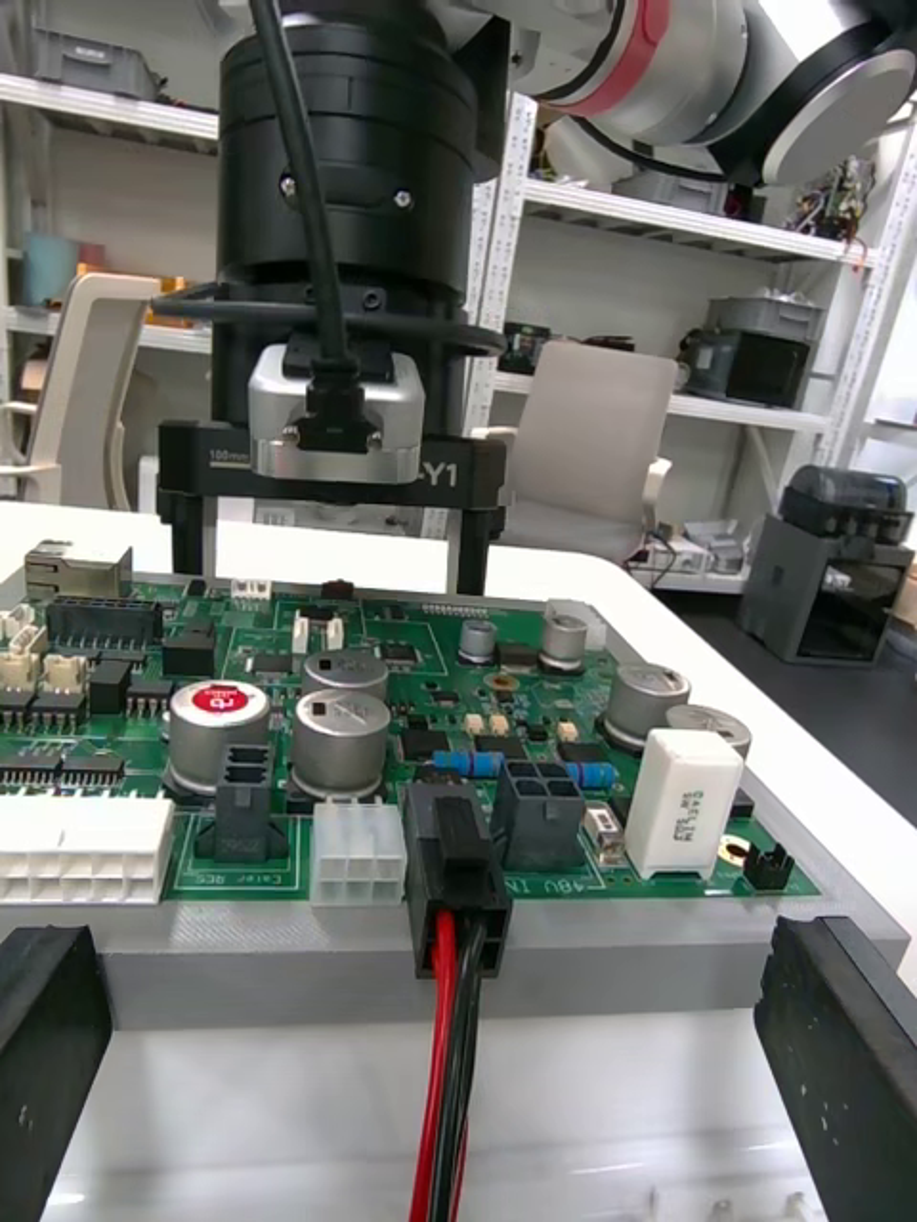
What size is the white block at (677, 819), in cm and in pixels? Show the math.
Physical span ≈ 2.6 cm
Endpoints: (664, 874), (701, 730)
Span in the image = √((701 - 664)² + (874 - 730)²) = 149 px
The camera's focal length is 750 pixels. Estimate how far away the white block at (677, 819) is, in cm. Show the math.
Depth = focal length × physical span / span in the image = 750 × 2.6 / 149 = 13.1 cm
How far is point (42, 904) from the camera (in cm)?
10.7
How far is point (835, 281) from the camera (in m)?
2.703
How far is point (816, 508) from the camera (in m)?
2.704
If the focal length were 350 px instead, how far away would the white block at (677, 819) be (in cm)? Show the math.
Depth = focal length × physical span / span in the image = 350 × 2.6 / 149 = 6.1 cm
